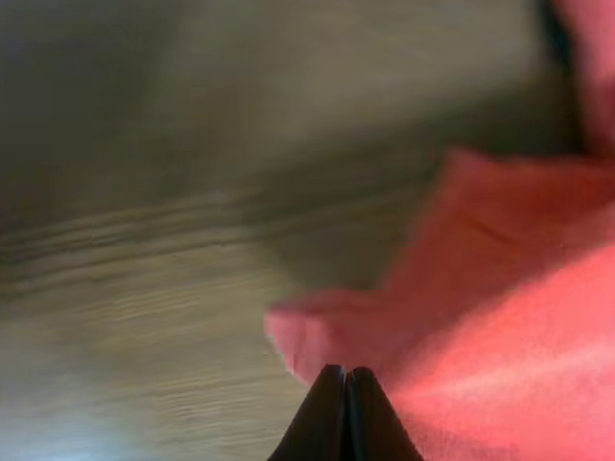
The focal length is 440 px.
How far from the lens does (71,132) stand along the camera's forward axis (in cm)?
25.7

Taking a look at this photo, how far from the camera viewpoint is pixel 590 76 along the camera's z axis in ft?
0.607

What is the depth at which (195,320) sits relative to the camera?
0.237 metres

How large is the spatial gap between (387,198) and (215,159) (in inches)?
3.65

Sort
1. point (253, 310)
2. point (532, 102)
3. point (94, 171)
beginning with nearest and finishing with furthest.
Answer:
1. point (532, 102)
2. point (253, 310)
3. point (94, 171)

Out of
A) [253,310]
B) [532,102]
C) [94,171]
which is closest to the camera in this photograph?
[532,102]

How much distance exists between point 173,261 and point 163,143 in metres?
0.064

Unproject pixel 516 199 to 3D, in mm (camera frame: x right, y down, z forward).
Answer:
(97, -14, 193)

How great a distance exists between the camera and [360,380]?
8.3cm

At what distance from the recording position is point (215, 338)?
0.234 metres

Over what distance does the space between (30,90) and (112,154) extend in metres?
0.067

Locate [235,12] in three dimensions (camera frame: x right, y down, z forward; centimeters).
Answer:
(-3.7, -11.5, 23.3)

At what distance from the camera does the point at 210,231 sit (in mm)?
235

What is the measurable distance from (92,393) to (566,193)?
268mm

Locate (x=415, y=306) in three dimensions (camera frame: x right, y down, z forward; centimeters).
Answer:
(5.1, 3.6, 19.9)

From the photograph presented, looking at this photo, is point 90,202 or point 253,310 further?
point 90,202

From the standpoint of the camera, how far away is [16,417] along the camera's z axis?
0.867ft

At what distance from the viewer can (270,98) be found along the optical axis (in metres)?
0.228

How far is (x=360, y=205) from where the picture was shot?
216mm

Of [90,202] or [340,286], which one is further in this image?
[90,202]

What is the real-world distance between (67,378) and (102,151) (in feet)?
0.426

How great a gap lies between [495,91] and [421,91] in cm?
3.5
